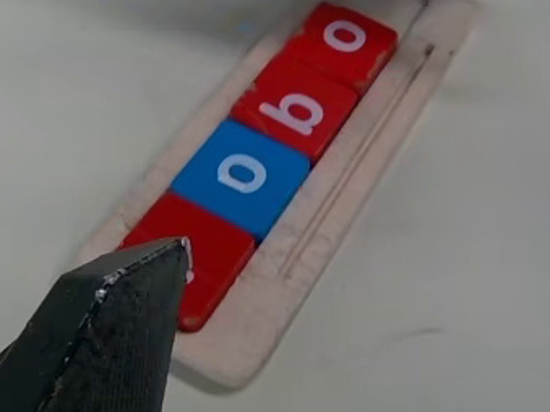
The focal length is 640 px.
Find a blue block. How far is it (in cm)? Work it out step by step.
Position in the image: (244, 175)
Edges: (199, 151), (288, 202)
Size in the image = sqrt((288 - 199)^2 + (202 - 151)^2) = 103 px
Actual size: about 3.1 cm
Depth = focal length * actual size / size in the image = 640 * 3.1 / 103 = 19.3 cm
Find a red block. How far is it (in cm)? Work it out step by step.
Position in the image: (294, 106)
Edges: (255, 82), (338, 130)
Size in the image = sqrt((338 - 255)^2 + (130 - 82)^2) = 96 px
Actual size: about 3.1 cm
Depth = focal length * actual size / size in the image = 640 * 3.1 / 96 = 20.7 cm
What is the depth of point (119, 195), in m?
0.184
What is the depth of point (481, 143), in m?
0.210
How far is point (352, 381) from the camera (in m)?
0.166
